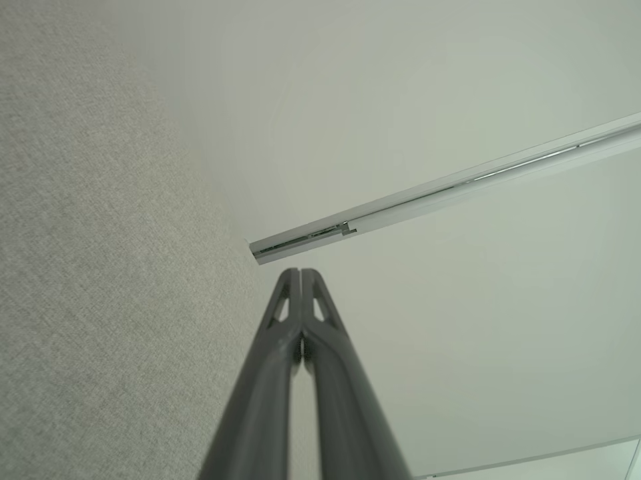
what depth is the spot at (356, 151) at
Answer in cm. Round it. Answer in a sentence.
It's roughly 71cm from the lens.
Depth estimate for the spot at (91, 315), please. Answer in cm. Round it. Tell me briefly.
Approximately 18cm.
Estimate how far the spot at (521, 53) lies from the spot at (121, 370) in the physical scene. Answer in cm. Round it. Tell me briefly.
roughly 79cm
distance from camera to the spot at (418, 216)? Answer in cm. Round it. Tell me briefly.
77cm or so.
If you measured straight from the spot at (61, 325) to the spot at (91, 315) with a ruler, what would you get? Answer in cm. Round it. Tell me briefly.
2cm or so.
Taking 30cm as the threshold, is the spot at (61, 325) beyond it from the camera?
no
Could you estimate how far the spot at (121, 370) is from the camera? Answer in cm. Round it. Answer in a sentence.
The spot at (121, 370) sits about 18cm away.
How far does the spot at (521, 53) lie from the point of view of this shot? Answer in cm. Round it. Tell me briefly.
About 63cm.
